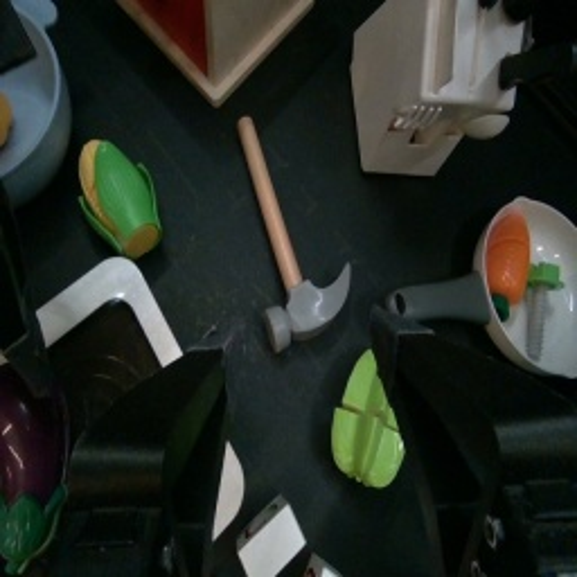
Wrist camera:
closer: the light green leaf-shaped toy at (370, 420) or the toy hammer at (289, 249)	the light green leaf-shaped toy
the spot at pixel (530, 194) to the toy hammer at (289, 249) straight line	0.25 metres
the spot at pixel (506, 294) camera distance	0.29 metres
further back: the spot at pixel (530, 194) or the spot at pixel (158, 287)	the spot at pixel (530, 194)
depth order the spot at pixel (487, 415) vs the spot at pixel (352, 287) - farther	the spot at pixel (352, 287)
